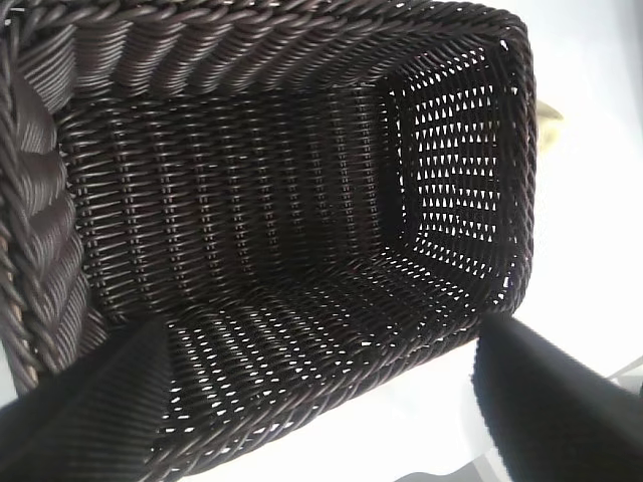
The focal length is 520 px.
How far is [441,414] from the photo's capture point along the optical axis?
46.1 centimetres

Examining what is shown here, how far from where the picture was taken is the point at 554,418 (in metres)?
0.080

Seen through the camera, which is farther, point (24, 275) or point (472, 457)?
point (472, 457)

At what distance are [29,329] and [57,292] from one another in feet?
0.075

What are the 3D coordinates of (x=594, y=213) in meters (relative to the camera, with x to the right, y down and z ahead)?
(0.294, -0.016, 0.576)

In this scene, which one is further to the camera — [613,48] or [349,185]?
[613,48]

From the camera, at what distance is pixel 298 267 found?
32.8 cm

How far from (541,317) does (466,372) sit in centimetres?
11.8

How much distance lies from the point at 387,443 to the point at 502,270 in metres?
0.205

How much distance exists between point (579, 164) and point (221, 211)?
0.417 meters

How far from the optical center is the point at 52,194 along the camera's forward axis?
0.200 m

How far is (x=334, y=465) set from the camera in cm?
39.6

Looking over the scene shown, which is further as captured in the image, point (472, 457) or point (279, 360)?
point (472, 457)

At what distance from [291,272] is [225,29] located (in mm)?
173

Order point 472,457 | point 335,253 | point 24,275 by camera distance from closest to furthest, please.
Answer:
point 24,275, point 335,253, point 472,457

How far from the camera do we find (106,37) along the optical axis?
17.1cm

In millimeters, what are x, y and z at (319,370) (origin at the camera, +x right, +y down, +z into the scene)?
(-4, 66, 242)

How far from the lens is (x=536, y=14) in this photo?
48.3 cm

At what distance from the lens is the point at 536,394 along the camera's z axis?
0.086m

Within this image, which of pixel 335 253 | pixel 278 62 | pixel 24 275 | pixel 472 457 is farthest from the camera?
pixel 472 457

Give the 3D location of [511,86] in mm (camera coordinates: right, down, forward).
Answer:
(97, -74, 275)

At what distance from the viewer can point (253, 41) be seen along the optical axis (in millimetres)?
197
